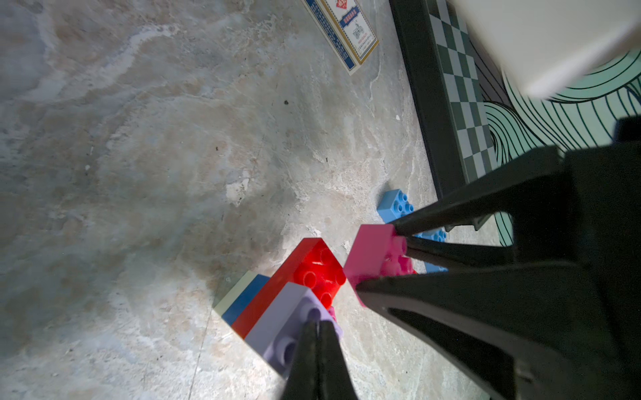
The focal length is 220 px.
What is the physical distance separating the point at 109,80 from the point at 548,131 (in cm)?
70.9

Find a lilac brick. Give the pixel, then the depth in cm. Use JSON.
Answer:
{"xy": [277, 323], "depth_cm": 9.7}

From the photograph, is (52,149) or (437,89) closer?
(52,149)

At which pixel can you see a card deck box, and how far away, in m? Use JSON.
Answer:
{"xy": [344, 30], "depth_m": 0.250}

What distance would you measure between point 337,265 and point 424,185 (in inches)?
9.35

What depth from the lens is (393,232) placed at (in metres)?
0.120

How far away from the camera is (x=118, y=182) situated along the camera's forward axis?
12.8 cm

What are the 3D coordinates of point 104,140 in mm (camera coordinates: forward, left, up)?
(127, 120, 34)

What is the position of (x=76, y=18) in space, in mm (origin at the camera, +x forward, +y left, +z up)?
(127, 135, 98)

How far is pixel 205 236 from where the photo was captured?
150 millimetres

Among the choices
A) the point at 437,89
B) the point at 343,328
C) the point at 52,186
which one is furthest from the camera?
the point at 437,89

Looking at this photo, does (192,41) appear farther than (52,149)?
Yes

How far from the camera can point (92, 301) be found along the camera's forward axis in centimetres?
11.7

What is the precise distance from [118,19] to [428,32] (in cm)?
36.9

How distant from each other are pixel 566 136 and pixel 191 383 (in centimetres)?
71.0

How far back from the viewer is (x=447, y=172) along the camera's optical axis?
34.6 cm

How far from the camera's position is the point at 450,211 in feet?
0.354

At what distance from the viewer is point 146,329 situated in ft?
0.419

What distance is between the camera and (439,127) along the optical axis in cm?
34.2
